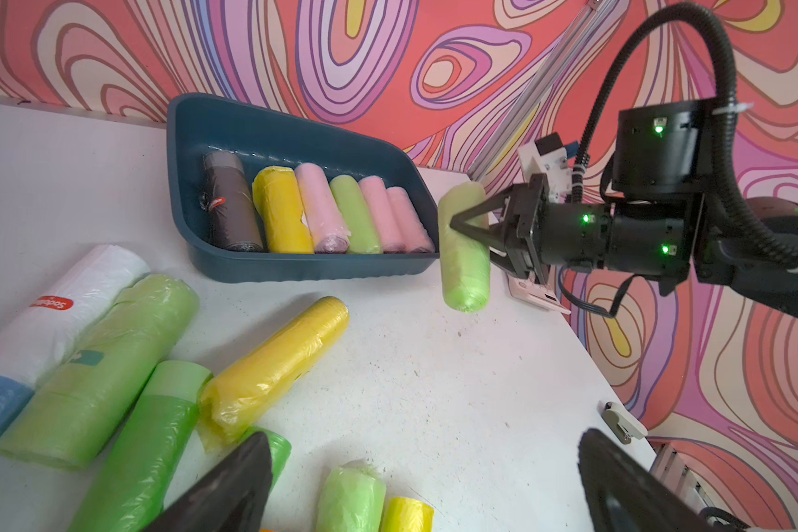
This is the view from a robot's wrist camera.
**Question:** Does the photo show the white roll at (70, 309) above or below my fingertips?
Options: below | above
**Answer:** above

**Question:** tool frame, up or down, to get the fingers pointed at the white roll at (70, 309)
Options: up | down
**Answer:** down

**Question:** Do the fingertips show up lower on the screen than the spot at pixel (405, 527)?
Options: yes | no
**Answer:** no

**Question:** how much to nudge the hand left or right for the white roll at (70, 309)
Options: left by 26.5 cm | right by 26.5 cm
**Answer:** left by 26.5 cm

